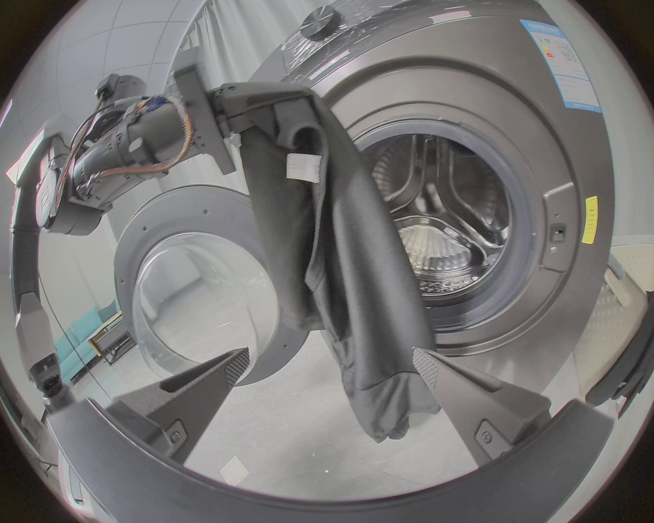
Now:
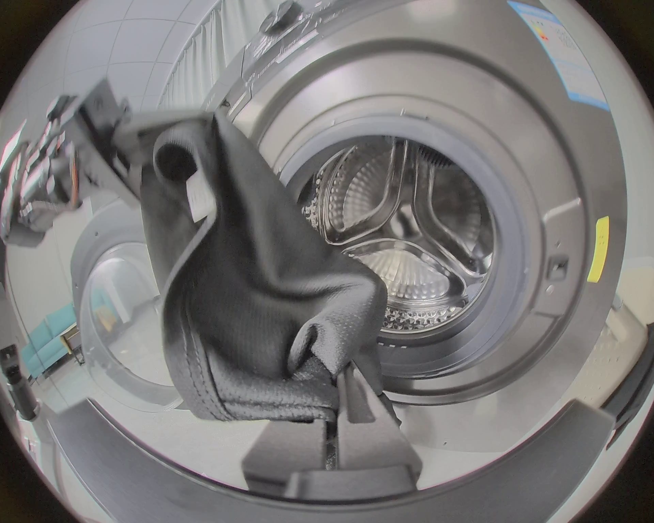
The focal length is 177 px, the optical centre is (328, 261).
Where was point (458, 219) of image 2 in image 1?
[476, 195]
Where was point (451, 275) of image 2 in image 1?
[472, 246]
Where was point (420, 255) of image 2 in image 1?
[443, 229]
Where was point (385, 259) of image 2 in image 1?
[410, 235]
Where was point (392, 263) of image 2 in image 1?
[416, 238]
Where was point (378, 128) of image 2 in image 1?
[421, 129]
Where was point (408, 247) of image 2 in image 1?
[432, 222]
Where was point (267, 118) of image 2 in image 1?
hidden
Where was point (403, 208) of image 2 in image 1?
[427, 187]
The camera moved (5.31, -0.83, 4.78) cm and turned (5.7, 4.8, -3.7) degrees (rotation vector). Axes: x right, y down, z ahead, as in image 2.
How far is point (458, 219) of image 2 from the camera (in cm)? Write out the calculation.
Same point in image 1: (476, 195)
Lens distortion: too large to triangulate
Depth by eye ≈ 34.5 cm
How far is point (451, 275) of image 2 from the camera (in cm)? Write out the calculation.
Same point in image 1: (472, 246)
Lens distortion: too large to triangulate
Depth by eye ≈ 40.3 cm
